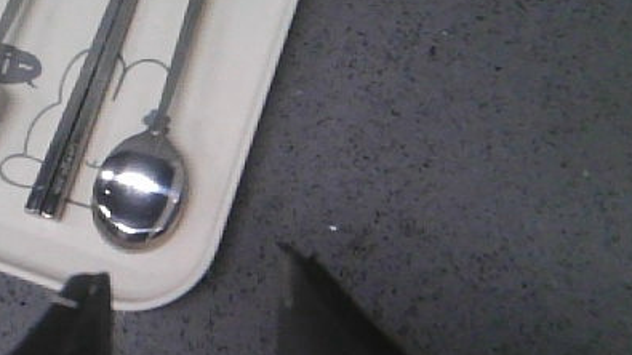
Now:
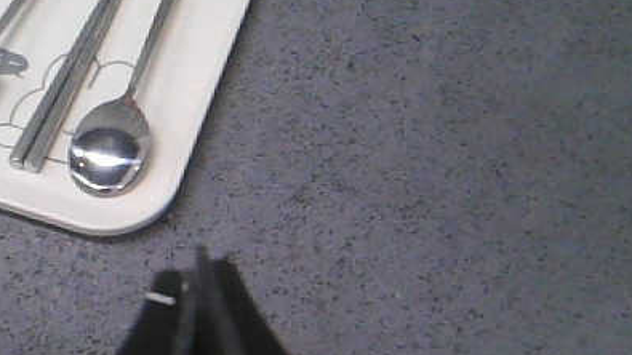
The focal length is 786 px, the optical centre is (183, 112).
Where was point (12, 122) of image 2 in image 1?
[26, 151]
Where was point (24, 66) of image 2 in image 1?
[37, 70]
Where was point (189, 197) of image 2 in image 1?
[231, 247]
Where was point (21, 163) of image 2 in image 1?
[39, 211]
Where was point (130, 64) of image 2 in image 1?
[162, 64]
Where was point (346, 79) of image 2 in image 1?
[425, 72]
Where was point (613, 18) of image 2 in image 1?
out of view
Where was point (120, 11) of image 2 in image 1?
out of view
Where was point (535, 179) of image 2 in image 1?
out of view
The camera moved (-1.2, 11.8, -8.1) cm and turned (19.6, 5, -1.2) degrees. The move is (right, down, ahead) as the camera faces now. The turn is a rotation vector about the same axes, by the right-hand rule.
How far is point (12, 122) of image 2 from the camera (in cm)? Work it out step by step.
Match in image 1: (26, 151)
Lens distortion: small
Without the rotation = (26, 151) rotated by (-19.6, -5, 1.2) degrees = (-67, 437)
Disparity in y = 437 - 122 = 315 px
Pixels from centre = 437 - 112 = 325 px
Depth = (focal length * move down - pixels from centre * move ahead) / disparity = (786 * 11.8 - 325 * (-8.1)) / 315 = (9274.8 - (-2632.5)) / 315 = 11907.3 / 315 = 37.8 cm
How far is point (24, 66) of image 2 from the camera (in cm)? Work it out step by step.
Match in image 1: (37, 70)
Lens distortion: small
Without the rotation = (37, 70) rotated by (-19.6, -5, 1.2) degrees = (-46, 344)
Disparity in y = 344 - 66 = 278 px
Pixels from centre = 344 - 112 = 232 px
Depth = (focal length * move down - pixels from centre * move ahead) / disparity = (786 * 11.8 - 232 * (-8.1)) / 278 = (9274.8 - (-1879.2)) / 278 = 11154 / 278 = 40.1 cm
